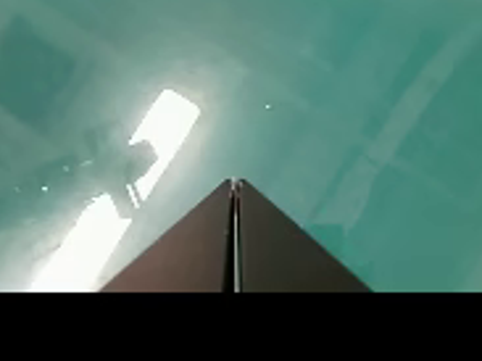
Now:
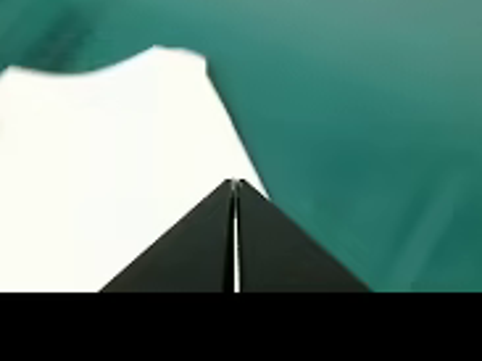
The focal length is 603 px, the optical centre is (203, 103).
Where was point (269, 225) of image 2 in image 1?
on the gripper
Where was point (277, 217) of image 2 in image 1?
on the gripper
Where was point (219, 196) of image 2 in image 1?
on the gripper
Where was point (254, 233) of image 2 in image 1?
on the gripper
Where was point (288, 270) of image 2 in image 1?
on the gripper
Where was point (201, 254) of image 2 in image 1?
on the gripper
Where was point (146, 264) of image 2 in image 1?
on the gripper
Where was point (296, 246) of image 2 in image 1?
on the gripper
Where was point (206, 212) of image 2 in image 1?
on the gripper
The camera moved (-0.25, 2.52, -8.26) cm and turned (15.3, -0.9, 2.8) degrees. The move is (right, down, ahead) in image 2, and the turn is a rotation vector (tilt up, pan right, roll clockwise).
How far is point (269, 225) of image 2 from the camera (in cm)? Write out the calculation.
Match in image 1: it moves with the camera, so can't triangulate
Depth ≈ 13.7 cm
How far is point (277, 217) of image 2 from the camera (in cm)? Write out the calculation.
Match in image 1: it moves with the camera, so can't triangulate
Depth ≈ 14.2 cm
